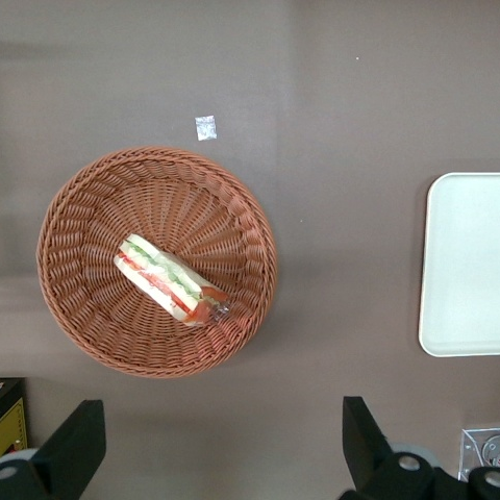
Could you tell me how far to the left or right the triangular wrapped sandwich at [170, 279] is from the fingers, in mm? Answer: Best guess: 78 millimeters left.
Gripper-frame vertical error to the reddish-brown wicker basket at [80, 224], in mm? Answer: Move 33 millimeters up.
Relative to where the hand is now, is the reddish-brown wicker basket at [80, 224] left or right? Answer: I'd say left.
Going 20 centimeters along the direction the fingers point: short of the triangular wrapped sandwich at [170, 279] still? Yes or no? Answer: yes
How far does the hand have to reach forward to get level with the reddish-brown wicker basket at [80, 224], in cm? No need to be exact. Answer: 37 centimeters more.
